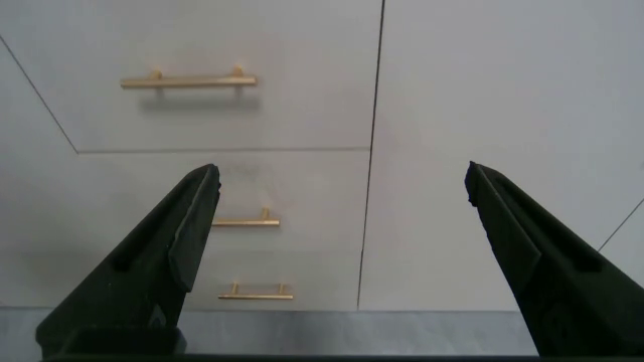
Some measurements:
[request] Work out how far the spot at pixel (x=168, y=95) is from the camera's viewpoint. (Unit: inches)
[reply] That's 15.1 in.
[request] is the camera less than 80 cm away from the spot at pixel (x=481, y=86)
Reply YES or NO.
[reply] YES
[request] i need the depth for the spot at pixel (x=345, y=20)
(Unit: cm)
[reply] About 32.6 cm.
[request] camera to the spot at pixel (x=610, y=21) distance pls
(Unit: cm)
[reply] 32.7 cm.
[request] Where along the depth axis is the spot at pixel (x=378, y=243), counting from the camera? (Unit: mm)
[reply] The spot at pixel (x=378, y=243) sits about 609 mm away.
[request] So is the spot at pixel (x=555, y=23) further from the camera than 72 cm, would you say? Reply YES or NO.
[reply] NO
